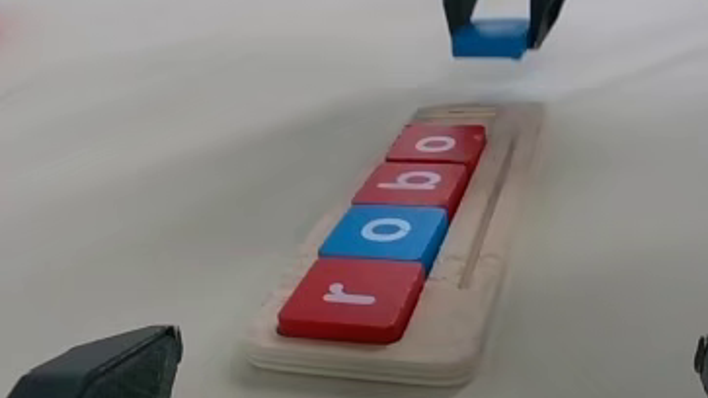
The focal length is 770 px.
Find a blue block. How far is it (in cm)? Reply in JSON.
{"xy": [389, 233], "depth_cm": 20.5}
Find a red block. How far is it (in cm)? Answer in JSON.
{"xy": [422, 141], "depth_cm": 25.7}
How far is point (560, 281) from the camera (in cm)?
19.7
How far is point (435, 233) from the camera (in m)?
0.203
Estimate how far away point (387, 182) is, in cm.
23.3
